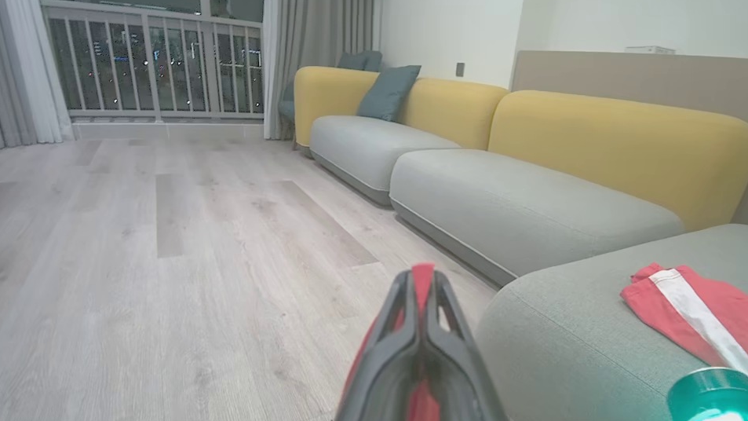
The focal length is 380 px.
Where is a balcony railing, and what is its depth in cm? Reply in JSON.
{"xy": [154, 64], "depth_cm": 333.1}
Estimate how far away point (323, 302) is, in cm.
123.9
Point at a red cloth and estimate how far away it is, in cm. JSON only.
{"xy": [663, 305], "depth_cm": 59.5}
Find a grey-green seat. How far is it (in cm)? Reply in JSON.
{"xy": [586, 367], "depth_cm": 58.6}
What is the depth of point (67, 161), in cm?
238.3
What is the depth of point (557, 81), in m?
2.237
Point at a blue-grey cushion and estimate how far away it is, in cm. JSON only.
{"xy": [384, 99], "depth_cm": 288.5}
